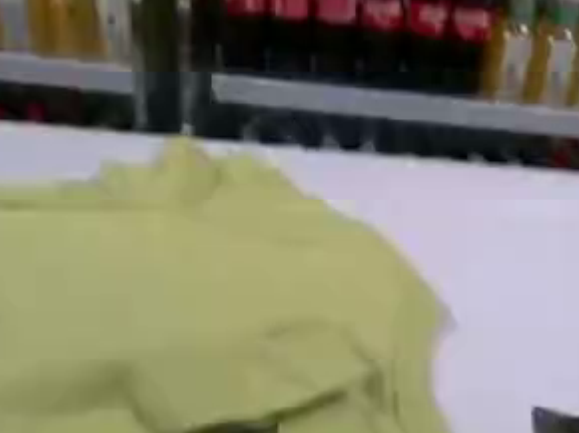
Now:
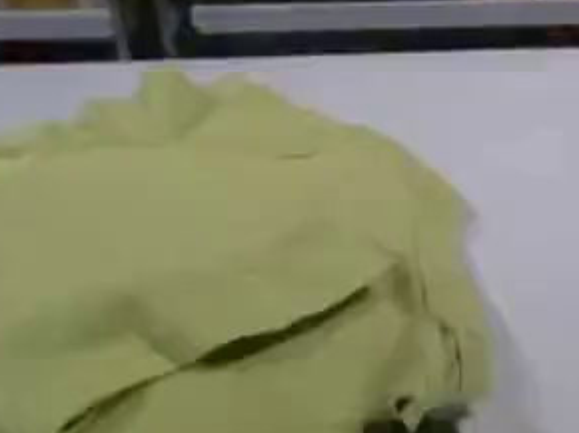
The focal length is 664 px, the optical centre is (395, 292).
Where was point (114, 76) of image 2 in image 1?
[135, 143]
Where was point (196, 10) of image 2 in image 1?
[217, 79]
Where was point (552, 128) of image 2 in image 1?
[553, 255]
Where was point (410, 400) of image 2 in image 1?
out of view
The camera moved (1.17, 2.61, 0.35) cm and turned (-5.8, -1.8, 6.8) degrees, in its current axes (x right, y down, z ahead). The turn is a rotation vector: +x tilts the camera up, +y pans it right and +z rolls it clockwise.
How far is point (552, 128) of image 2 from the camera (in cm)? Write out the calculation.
Match in image 1: (553, 255)
Lens distortion: small
Corrected for the turn = (553, 255) rotated by (5.8, 1.8, -6.8) degrees = (568, 166)
Parallax in y = 166 - 128 = 38 px
Pixels from centre = 166 - 292 = -126 px
Depth = (focal length * move down - pixels from centre * move ahead) / parallax = (664 * 2.61 - (-126) * 0.35) / 38 = (1733.04 - (-44.1)) / 38 = 1777.14 / 38 = 46.8 cm
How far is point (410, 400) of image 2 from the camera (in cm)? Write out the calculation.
Match in image 1: out of view, so can't triangulate
Depth: about 23.6 cm
